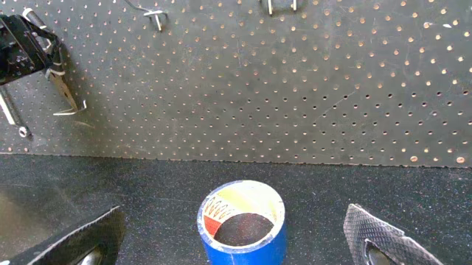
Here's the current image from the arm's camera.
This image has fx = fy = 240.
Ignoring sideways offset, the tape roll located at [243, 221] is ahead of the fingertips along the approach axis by 13.0 centimetres.
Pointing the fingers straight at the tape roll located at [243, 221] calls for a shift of 0.7 centimetres right and 15.4 centimetres down.
